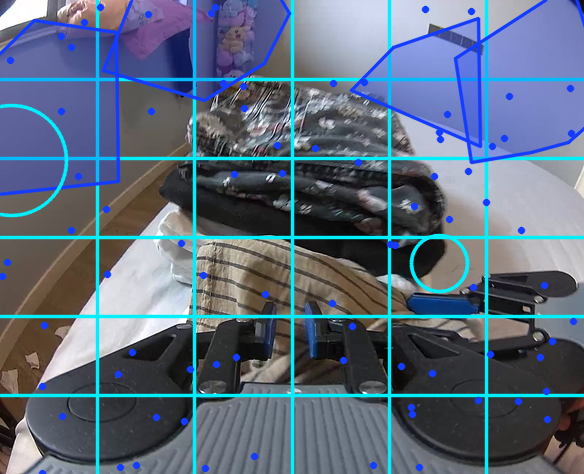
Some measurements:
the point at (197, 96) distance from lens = 140.9 cm
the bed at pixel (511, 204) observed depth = 55.0 cm
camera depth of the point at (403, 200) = 18.5 cm
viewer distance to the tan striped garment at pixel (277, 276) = 16.1 cm
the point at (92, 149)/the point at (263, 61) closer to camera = the point at (92, 149)
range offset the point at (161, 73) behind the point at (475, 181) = 43.6 cm
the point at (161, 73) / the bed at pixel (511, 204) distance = 154.5 cm
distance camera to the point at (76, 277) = 80.6 cm
